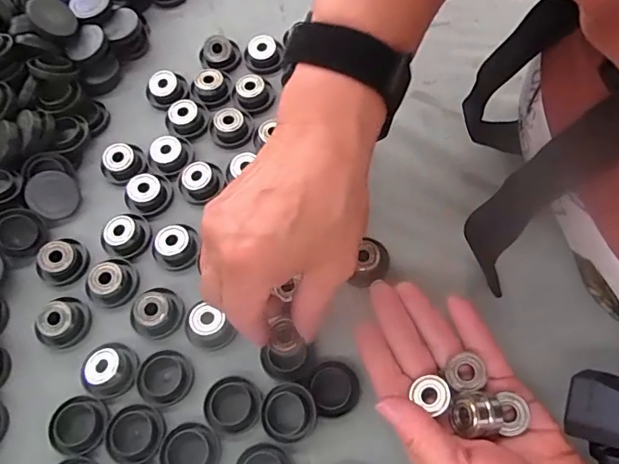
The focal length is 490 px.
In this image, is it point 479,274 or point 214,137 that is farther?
point 214,137

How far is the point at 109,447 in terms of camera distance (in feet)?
0.92

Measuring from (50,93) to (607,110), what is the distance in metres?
0.37

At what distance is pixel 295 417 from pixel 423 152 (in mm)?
200

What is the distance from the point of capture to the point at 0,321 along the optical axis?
0.33 metres

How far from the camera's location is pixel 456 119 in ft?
1.19

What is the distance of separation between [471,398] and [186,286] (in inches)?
7.42

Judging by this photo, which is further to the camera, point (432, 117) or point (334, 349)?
point (432, 117)

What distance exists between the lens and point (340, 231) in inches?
8.90

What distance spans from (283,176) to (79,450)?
198 millimetres

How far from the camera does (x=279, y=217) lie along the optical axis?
8.52 inches

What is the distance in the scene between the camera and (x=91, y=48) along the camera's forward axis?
396 mm

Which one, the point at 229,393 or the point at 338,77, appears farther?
the point at 229,393

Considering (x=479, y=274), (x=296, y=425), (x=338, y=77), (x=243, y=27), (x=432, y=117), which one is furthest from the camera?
(x=243, y=27)

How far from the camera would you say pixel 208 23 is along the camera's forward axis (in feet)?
1.42

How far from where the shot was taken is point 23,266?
34.7 cm

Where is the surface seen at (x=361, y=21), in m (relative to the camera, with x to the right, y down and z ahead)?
(0.023, -0.090, 0.216)

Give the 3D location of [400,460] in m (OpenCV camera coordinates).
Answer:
(0.050, 0.126, 0.264)

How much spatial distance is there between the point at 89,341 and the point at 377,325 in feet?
0.60

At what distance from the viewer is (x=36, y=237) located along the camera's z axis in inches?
13.78

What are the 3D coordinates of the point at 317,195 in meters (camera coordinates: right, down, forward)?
(0.004, -0.016, 0.220)

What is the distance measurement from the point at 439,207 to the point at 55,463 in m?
0.28

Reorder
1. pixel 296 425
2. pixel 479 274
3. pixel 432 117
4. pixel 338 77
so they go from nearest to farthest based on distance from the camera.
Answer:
pixel 338 77, pixel 296 425, pixel 479 274, pixel 432 117
